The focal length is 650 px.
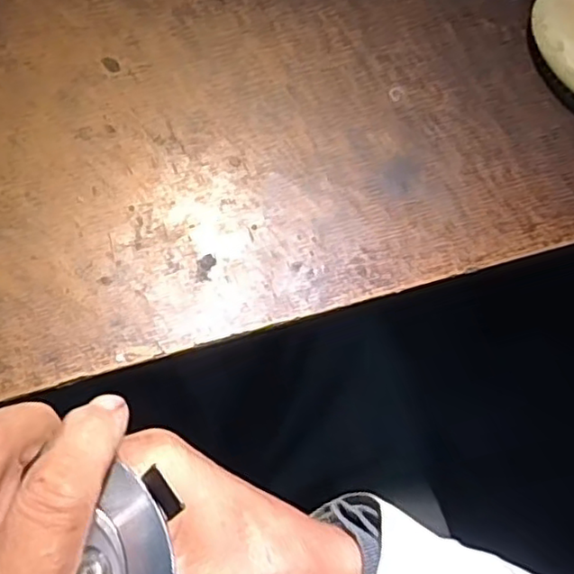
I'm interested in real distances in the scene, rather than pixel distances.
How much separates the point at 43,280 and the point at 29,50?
126 mm

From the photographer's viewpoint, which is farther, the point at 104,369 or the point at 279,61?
the point at 279,61

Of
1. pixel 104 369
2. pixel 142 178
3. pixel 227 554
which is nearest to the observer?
pixel 227 554

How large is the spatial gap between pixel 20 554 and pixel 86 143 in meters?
0.202

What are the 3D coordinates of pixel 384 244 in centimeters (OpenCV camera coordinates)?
(4.4, -2.0, 32.5)

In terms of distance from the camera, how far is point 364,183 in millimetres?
334

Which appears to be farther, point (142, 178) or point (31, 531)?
point (142, 178)

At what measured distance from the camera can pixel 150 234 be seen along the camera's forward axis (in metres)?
0.302

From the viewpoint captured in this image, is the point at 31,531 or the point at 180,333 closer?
the point at 31,531

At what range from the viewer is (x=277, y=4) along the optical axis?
356mm

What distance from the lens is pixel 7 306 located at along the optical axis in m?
0.277

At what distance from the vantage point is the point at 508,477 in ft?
3.000

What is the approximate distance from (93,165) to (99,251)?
0.147 feet

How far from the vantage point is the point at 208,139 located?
0.323 metres

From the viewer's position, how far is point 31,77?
31.4cm

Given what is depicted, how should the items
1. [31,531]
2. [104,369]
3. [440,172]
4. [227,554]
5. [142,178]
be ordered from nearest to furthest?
[31,531]
[227,554]
[104,369]
[142,178]
[440,172]

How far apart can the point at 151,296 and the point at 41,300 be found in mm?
50

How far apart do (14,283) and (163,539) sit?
142 millimetres

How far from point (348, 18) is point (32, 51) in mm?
170

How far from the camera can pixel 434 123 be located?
353mm

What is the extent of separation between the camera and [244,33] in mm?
347

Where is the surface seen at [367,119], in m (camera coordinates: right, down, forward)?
(0.039, -0.086, 0.345)

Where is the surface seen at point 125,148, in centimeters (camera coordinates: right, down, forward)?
(-8.0, -6.8, 31.2)
